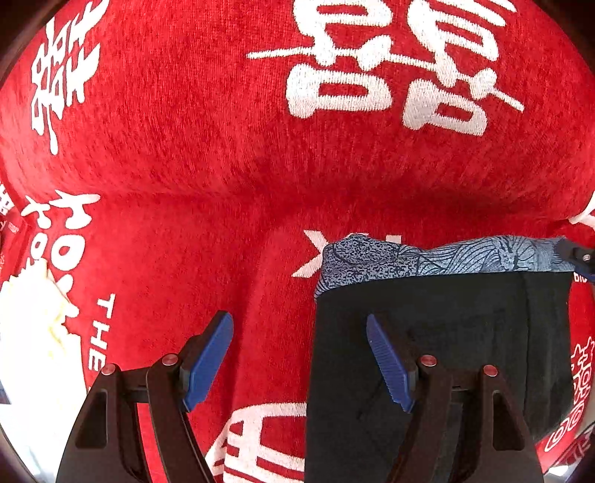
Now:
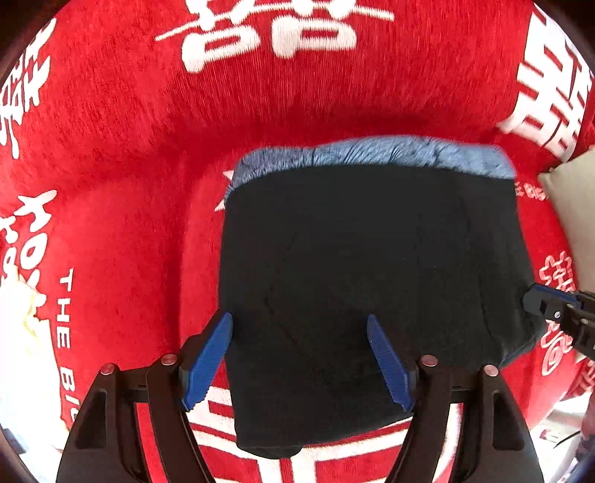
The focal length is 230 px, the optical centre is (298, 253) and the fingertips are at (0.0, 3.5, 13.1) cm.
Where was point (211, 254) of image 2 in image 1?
[285, 324]
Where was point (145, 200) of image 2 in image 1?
[208, 238]
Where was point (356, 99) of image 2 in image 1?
[463, 186]
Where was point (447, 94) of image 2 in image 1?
[540, 191]
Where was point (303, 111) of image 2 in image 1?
[406, 185]
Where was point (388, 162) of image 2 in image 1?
[479, 271]
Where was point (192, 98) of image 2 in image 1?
[290, 147]
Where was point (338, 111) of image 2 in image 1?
[440, 192]
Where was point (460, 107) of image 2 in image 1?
[545, 203]
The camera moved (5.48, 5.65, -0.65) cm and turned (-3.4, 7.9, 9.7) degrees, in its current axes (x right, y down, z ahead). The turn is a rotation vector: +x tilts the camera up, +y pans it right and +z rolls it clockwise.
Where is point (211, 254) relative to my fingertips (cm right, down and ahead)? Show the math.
In image 1: (285, 324)
Lens distortion: small
With the camera's turn undone = (285, 324) rotated by (3.4, -7.9, -9.7) degrees = (264, 314)
Parallax in y = 314 - 254 = 60 px
Pixels from centre = 314 - 253 = 61 px
Depth = (focal length * move down - pixels from centre * move ahead) / parallax = (230 * 5.65 - 61 * (-0.65)) / 60 = (1299.5 - (-39.65)) / 60 = 1339.15 / 60 = 22.3 cm
Right of the camera ≈ -8.8 cm
Down from the camera ≈ 0.1 cm
From the fingertips = (right, down, depth) - fingertips = (-8.8, 0.1, 22.3) - (0.0, 3.5, 13.1) = (-8.8, -3.4, 9.2) cm
Between the fingers? no
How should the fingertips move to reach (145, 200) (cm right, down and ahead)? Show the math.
In image 1: (208, 238)
Lens distortion: too large to triangulate
Depth by eye ≈ 23.3 cm
Right of the camera ≈ -18.9 cm
Down from the camera ≈ -6.5 cm
From the fingertips = (right, down, depth) - fingertips = (-18.9, -6.5, 23.3) - (0.0, 3.5, 13.1) = (-18.9, -10.0, 10.2) cm
Between the fingers? no
